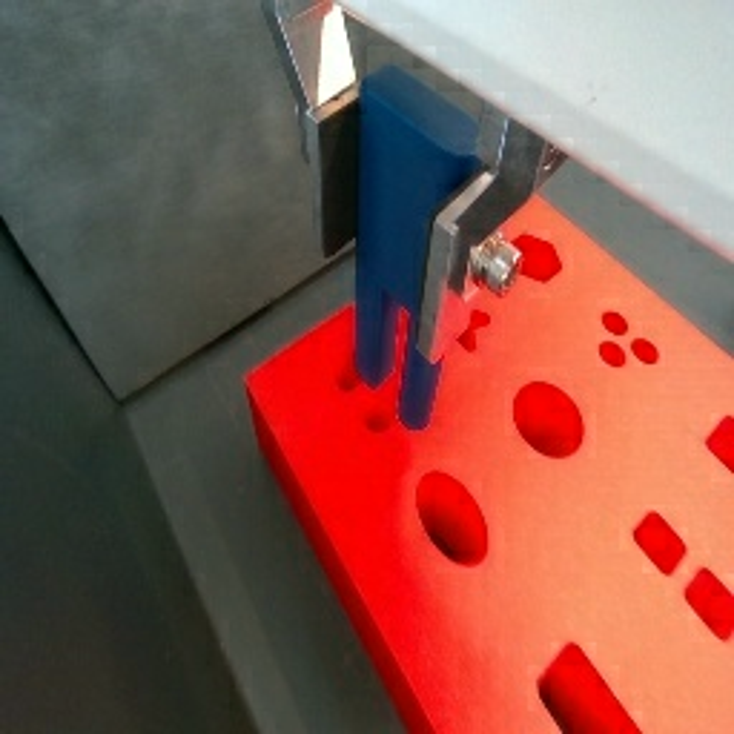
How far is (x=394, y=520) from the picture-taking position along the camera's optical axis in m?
0.20

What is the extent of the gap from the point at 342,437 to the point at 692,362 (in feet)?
0.65

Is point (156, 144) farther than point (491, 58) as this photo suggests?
Yes

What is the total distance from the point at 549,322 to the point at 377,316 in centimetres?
13.9

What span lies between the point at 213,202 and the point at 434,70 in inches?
8.21

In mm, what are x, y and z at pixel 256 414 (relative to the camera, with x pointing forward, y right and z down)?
(241, -55, 18)

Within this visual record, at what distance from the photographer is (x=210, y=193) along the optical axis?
0.30m

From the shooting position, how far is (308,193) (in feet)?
1.09

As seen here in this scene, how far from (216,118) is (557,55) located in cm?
27.9

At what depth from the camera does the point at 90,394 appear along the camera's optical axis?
0.25 meters

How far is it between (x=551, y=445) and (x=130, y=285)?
265 millimetres

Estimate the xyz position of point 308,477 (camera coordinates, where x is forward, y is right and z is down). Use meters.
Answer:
(0.211, -0.024, 0.038)

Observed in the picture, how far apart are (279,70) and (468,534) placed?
26.6cm

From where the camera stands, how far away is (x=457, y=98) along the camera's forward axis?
39.4 cm

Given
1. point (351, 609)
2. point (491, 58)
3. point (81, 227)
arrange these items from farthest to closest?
point (81, 227) → point (351, 609) → point (491, 58)

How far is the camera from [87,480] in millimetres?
194

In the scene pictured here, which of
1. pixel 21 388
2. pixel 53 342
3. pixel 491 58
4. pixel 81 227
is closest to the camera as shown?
pixel 491 58

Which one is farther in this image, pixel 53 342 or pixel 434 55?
pixel 53 342

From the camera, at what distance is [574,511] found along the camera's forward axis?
0.671 ft

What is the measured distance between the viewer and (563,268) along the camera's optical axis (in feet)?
0.93

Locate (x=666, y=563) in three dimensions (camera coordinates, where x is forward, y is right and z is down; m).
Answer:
(0.202, 0.140, 0.066)

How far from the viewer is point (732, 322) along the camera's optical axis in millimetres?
334

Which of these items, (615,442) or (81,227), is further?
(81,227)
